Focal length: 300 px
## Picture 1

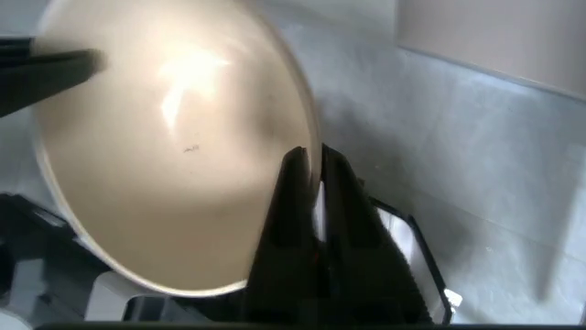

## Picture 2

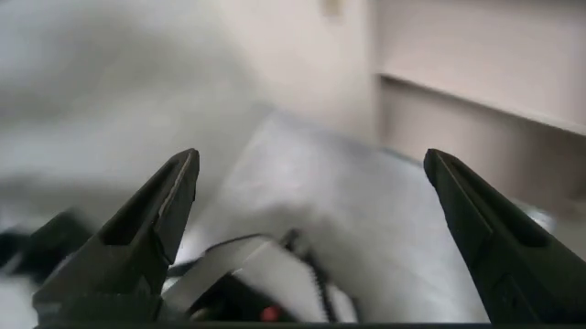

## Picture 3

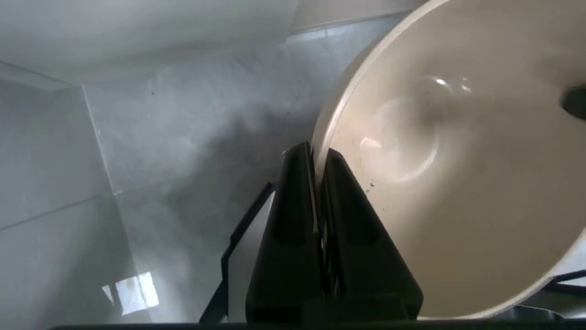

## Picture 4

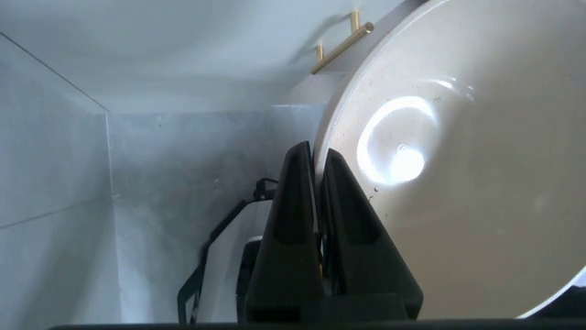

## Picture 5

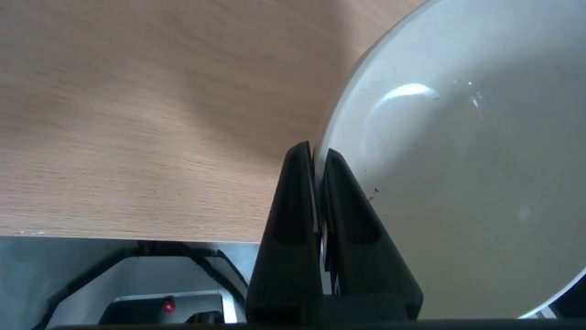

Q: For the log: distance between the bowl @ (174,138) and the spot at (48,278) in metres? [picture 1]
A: 0.545
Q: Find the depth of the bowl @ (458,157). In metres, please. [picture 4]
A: 0.163
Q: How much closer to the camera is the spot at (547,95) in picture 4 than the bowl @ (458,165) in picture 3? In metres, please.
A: 0.030
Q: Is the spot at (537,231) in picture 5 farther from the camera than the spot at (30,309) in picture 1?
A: No.
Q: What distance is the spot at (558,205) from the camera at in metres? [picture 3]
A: 0.138
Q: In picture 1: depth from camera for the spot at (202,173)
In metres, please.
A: 0.182
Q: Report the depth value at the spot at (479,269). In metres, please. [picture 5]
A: 0.153
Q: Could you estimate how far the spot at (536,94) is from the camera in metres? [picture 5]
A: 0.144
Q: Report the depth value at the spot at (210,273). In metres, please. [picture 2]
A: 0.705
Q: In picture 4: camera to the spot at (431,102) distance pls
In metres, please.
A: 0.157
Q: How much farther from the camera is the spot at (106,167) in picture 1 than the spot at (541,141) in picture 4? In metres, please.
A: 0.031
